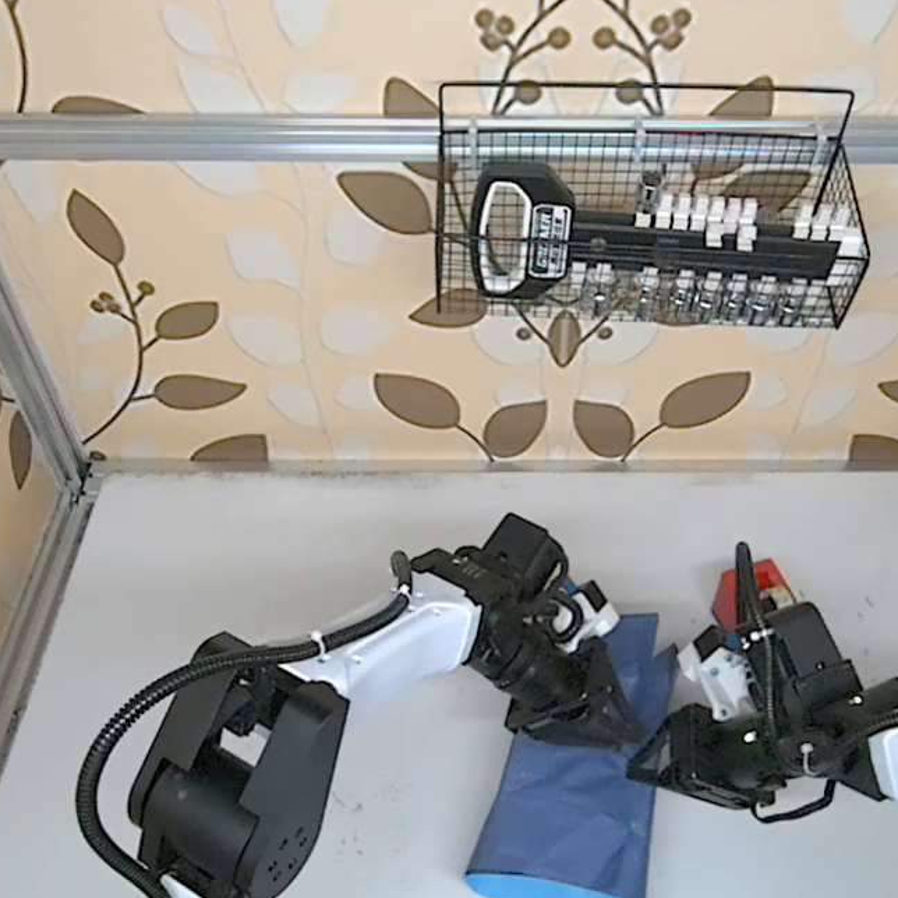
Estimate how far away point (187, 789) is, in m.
0.56
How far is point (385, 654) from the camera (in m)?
0.63
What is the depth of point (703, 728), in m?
0.83
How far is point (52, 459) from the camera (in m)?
1.22
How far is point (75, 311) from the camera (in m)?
1.09
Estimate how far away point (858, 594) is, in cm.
110.4
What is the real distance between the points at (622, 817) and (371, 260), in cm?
59.7
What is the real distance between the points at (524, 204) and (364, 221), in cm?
25.0
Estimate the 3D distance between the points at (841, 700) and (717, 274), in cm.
37.4
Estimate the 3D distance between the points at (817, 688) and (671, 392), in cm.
53.0
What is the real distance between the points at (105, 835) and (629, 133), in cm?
72.9
